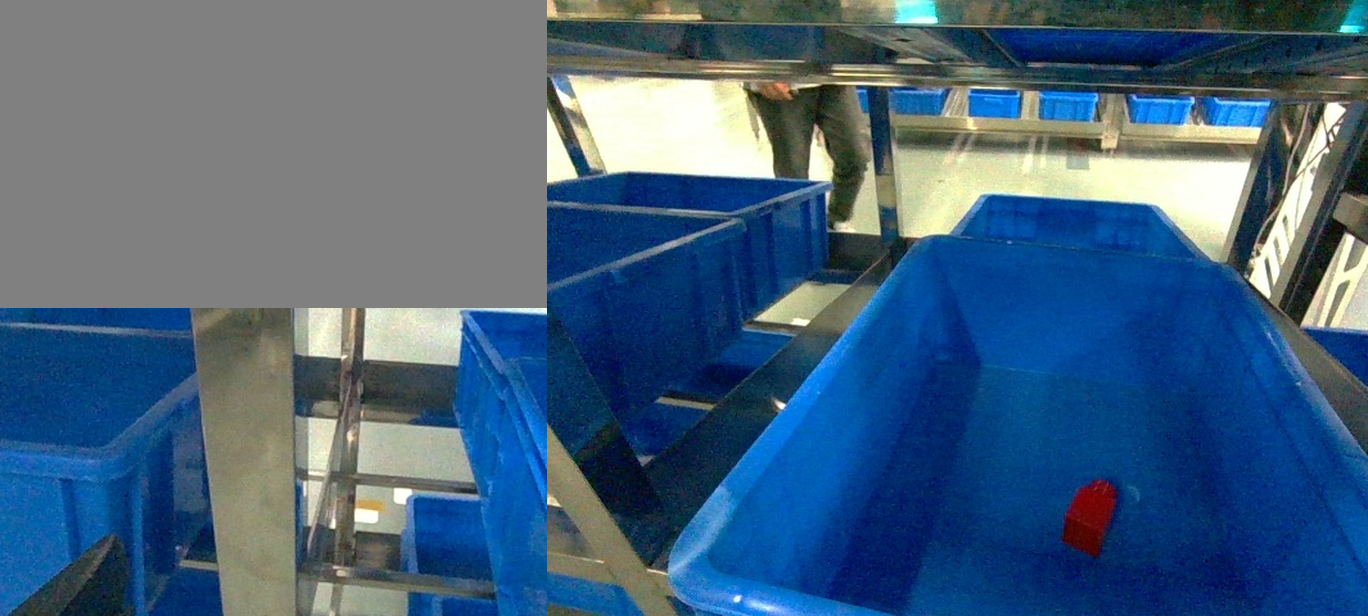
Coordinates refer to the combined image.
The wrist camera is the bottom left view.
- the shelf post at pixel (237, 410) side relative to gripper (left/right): Left
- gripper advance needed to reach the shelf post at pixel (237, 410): 12.1 cm
